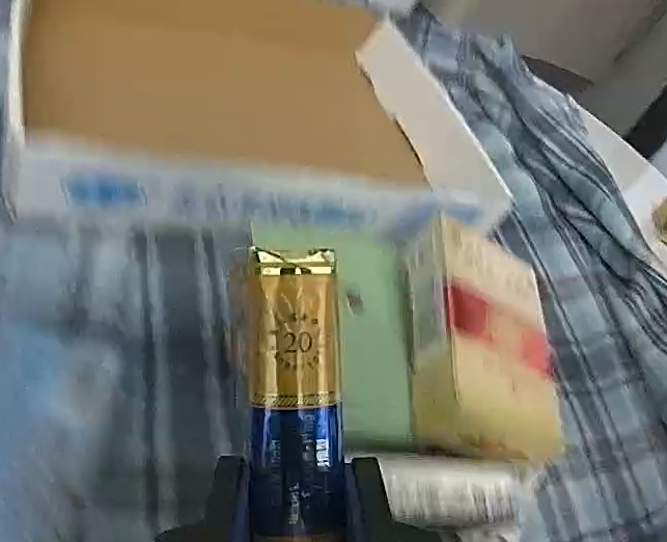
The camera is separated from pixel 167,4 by 14.1 in.
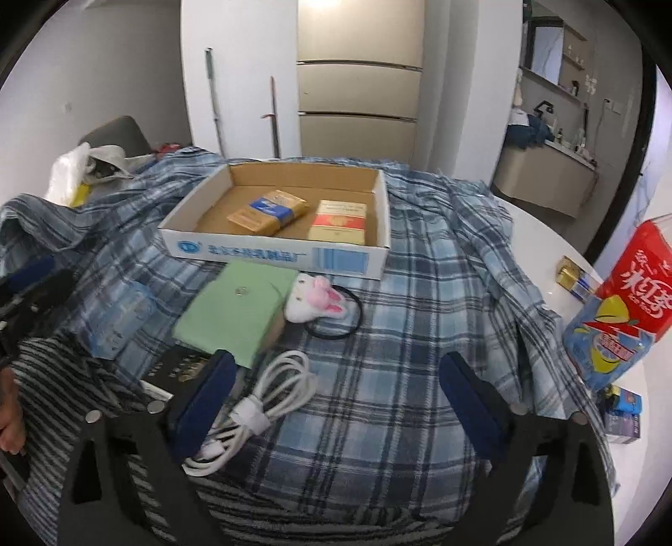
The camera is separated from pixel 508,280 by 7.8 in.
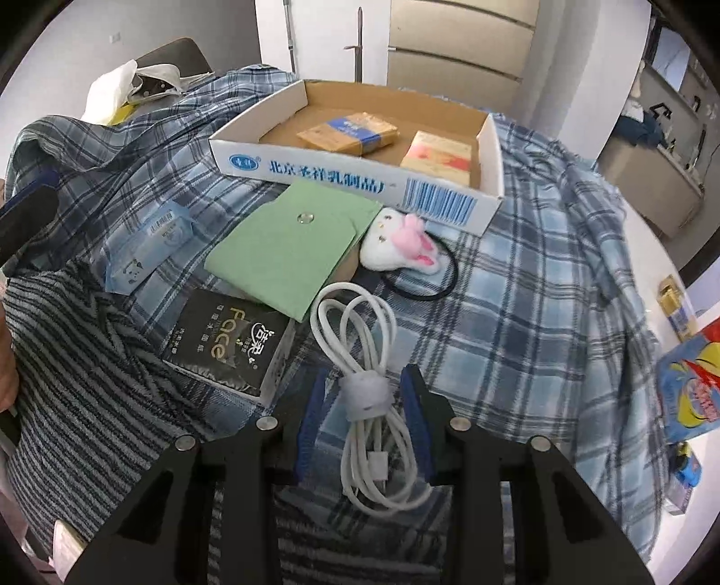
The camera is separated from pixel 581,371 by 5.3 in.
